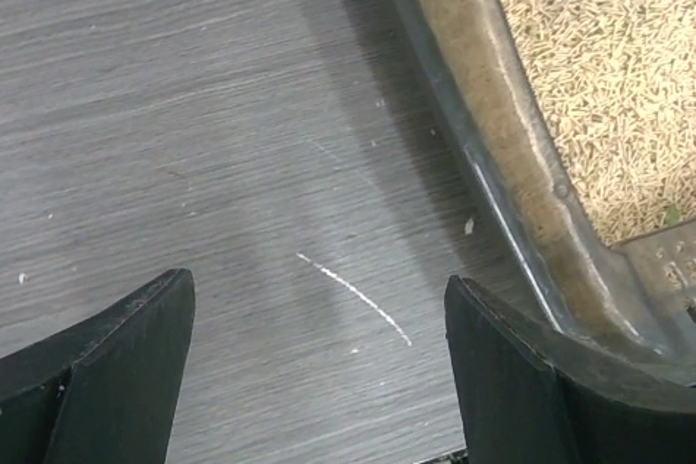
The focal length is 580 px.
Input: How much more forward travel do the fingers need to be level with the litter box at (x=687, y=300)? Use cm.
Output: 5.0 cm.
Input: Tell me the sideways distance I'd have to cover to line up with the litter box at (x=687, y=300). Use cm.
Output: Right: 16.1 cm.
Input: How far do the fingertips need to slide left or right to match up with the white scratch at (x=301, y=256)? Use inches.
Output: Left: 0.4 in.
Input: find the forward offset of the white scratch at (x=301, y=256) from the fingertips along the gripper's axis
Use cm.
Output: 9.7 cm.
